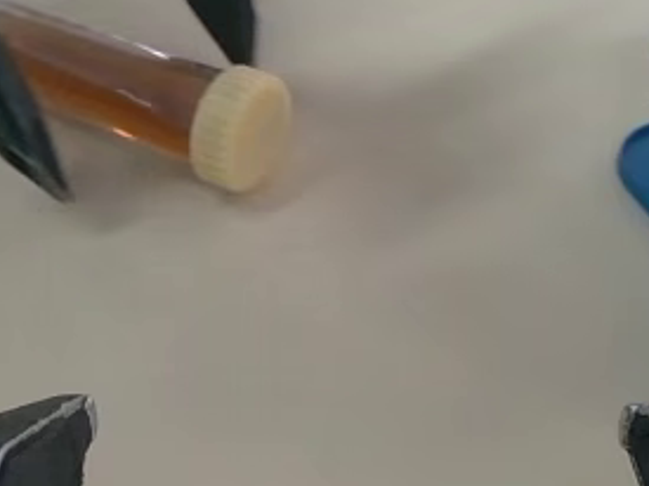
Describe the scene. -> A capped tube holding something amber lies on a plain, pale surface, with dark pointed jaws beside it. Part of a blue object shows at the right edge, and dark gripper parts appear in the lower corners.
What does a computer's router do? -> A router passes data between networks, such as a home network and the internet.
Guess how far pixel 385,237 is from the lens. [centimetres] Round it. -> 27 cm
Estimate the distance that separates the ribbed cream cap @ 241,130 and pixel 501,208. [centimetres] Round it. -> 8 cm
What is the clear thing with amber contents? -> It is a clear tube or vial with a screw-on lid.
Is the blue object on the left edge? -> No, it's on the right edge.
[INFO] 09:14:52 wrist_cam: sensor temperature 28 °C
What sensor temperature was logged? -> The logged sensor temperature was 28 °C.
Which one's further back, the ribbed cream cap @ 241,130 or pixel 90,126? -> pixel 90,126
